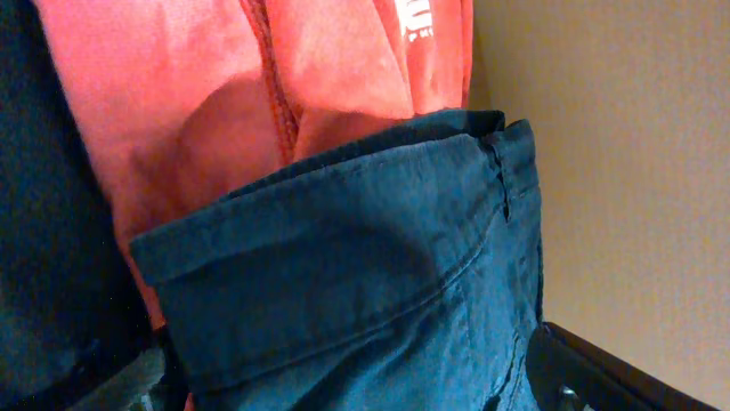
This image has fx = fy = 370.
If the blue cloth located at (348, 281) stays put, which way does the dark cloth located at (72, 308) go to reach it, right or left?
right
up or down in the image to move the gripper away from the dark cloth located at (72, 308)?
down
